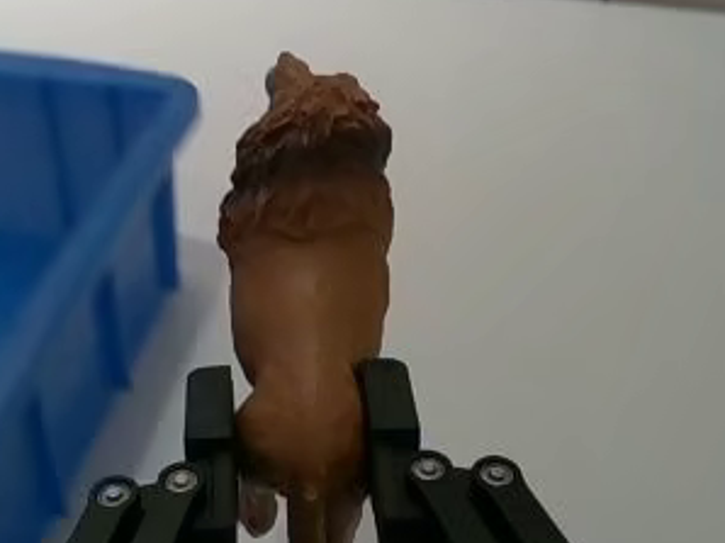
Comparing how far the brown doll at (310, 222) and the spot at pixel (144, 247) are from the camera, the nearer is the brown doll at (310, 222).
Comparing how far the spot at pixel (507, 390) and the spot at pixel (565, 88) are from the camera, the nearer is the spot at pixel (507, 390).
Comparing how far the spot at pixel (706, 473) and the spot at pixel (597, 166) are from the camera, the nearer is the spot at pixel (706, 473).
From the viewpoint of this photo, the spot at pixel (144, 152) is 274 mm away.
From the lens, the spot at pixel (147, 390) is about 294 mm away.
